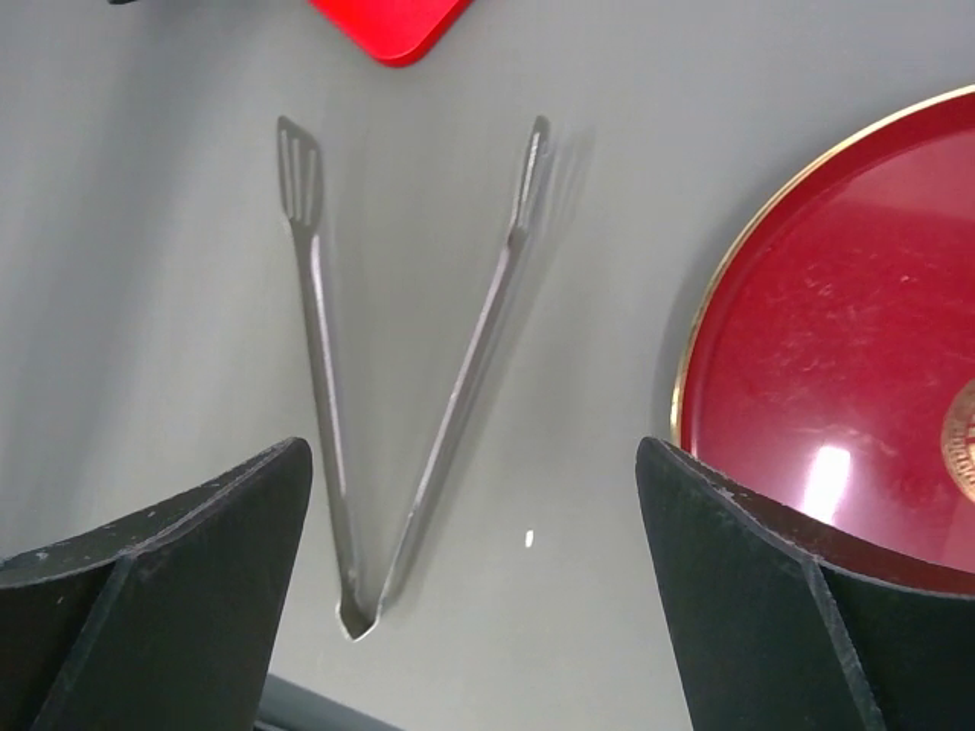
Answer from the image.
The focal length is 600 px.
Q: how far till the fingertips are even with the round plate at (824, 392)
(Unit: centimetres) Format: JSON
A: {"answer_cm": 8.6}
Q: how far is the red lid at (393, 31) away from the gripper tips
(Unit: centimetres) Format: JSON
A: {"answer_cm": 28.2}
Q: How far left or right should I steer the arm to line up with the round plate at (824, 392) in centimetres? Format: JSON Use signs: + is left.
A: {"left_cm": -15.9}
